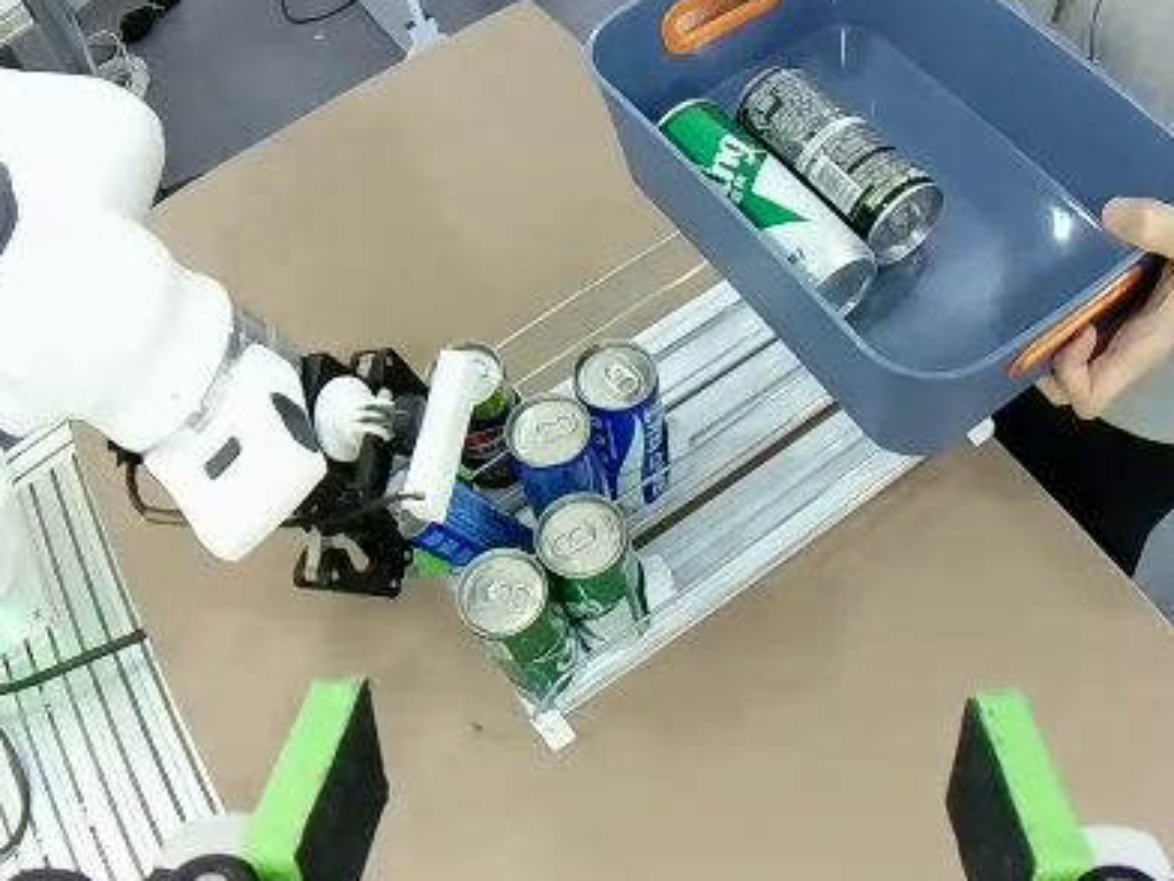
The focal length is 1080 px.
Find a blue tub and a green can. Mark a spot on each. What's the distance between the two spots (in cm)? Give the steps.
Blue tub: pixel (1025, 133), depth ≈ 52.8 cm
Green can: pixel (507, 603), depth ≈ 57.8 cm
Offset in the image plane ≈ 37.1 cm
Depth offset = 57.8 - 52.8 = 5.0 cm
Distance = √(offset in the image plane² + depth offset²) = √(37.1² + 5.0²) = 37.4 cm
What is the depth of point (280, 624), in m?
0.741
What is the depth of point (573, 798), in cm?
65.6
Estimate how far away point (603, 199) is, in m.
0.906
